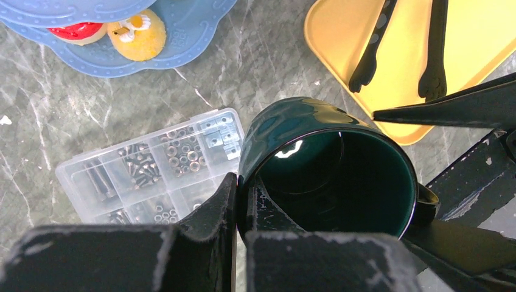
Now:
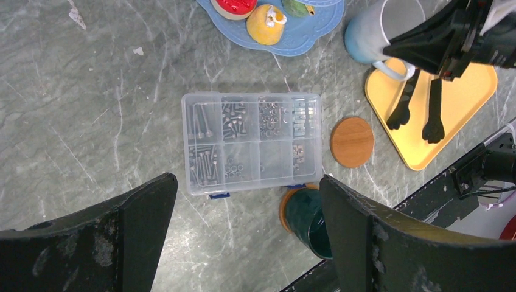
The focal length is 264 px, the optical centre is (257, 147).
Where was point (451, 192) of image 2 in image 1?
[501, 164]
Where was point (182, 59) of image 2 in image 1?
[58, 113]
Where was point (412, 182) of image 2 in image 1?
[429, 166]
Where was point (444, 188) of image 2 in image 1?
[487, 161]
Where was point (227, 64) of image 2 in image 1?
[114, 99]
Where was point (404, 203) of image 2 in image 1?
hidden
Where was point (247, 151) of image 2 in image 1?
[160, 204]
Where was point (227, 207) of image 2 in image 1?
hidden
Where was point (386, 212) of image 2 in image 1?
on the gripper
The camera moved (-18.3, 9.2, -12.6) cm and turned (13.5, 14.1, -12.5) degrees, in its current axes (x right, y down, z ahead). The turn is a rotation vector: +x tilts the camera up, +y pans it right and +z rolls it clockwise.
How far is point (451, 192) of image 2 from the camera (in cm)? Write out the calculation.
Match in image 1: (501, 164)
Lens distortion: small
With the camera's turn undone = (501, 164) rotated by (-13.5, -14.1, 12.5) degrees = (398, 261)
Parallax in y = 261 - 192 = 69 px
Pixels from centre = 261 - 147 = 114 px
Depth = (focal length × move down - pixels from centre × move ahead) / parallax = (264 × 9.2 - 114 × (-12.6)) / 69 = (2428.8 - (-1436.4)) / 69 = 3865.2 / 69 = 56.0 cm
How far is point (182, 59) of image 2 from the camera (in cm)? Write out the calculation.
Match in image 1: (58, 113)
Lens distortion: small
With the camera's turn undone = (58, 113) rotated by (-13.5, -14.1, 12.5) degrees = (-53, 114)
Parallax in x = -53 - 182 = -235 px
Pixels from centre = -53 - 257 = -310 px
Depth = (focal length × move right - pixels from centre × move ahead) / parallax = (264 × (-18.3) - (-310) × (-12.6)) / (-235) = (-4831.2 - 3906) / (-235) = -8737.2 / (-235) = 37.2 cm
